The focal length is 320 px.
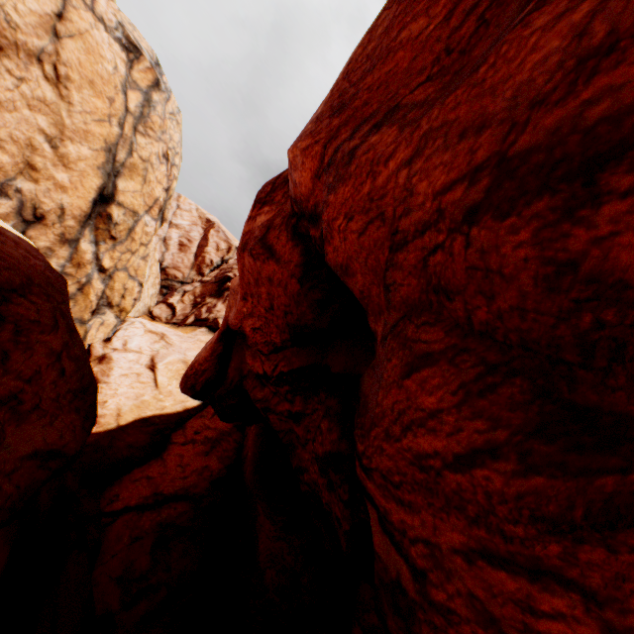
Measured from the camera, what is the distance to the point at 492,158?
69.1 inches

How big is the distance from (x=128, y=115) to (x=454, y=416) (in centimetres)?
2140

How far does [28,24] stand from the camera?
37.5ft

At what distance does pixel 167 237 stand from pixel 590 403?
4161 cm

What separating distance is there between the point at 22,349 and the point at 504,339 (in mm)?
4494

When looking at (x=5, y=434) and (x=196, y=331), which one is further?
(x=196, y=331)

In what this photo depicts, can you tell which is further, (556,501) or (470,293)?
(470,293)

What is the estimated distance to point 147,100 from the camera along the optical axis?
17.6 meters

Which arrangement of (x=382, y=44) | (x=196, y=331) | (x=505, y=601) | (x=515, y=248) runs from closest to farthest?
(x=515, y=248) → (x=505, y=601) → (x=382, y=44) → (x=196, y=331)

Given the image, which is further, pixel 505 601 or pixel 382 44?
pixel 382 44

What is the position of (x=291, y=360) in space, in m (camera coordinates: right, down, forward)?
(-0.58, 0.99, 7.26)

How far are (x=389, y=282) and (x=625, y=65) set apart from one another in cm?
182

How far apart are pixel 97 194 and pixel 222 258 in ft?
64.1

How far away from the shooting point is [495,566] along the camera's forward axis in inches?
74.4

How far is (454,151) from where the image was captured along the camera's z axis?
2.07m

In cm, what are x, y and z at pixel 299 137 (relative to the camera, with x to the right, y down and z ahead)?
(-21, -215, 379)

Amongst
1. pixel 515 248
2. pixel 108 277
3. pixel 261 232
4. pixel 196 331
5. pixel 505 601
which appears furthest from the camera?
pixel 196 331

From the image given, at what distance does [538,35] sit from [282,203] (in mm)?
3974

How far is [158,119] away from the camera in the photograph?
61.0ft

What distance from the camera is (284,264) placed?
486 cm

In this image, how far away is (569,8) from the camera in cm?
161

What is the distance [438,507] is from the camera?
2.23m

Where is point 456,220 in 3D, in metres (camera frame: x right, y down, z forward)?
(0.84, -0.58, 1.91)
